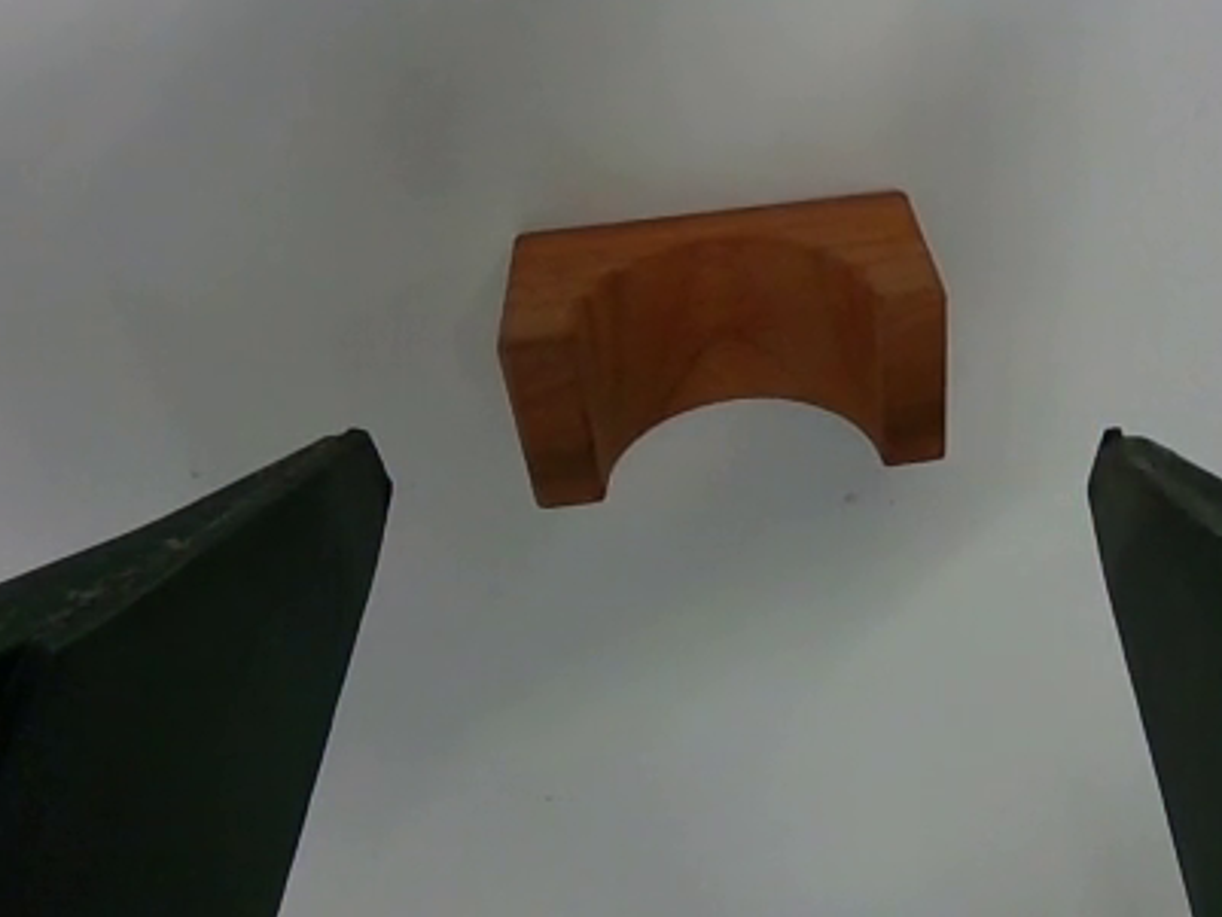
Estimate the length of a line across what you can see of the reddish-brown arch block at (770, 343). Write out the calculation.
Real size ≈ 5.9 cm
Opposite edges: (502, 374), (944, 323)
Apparent size = √((944 − 502)² + (374 − 323)²) = 445 px
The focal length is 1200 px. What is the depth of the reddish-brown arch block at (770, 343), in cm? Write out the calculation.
Depth = focal length × real size ÷ apparent size = 1200 × 5.9 ÷ 445 = 15.9 cm
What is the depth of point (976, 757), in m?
0.26
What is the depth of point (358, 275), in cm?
17.9
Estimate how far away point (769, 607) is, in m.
0.23
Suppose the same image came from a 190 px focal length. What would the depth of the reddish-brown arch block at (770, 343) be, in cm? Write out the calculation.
Depth = focal length × real size ÷ apparent size = 190 × 5.9 ÷ 445 = 2.5 cm
